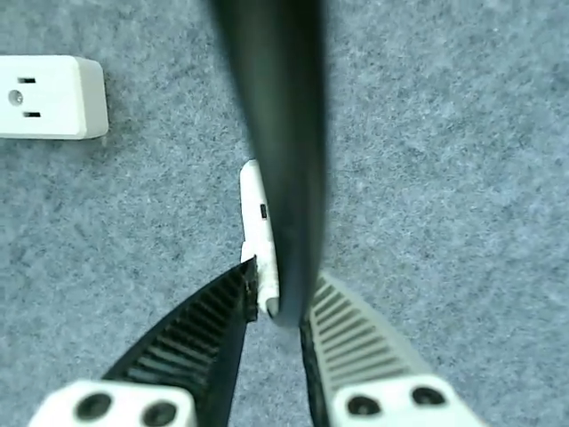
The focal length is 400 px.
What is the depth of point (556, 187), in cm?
16.4
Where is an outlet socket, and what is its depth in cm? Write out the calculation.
Position in the image: (49, 99)
Endpoints: (54, 55), (54, 139)
Apparent span = 139 - 55 = 84 px
True span ~ 2.9 cm
Distance = focal length * true span / apparent span = 400 * 2.9 / 84 = 13.8 cm
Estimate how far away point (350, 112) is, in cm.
16.0
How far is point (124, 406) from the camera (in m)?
0.071
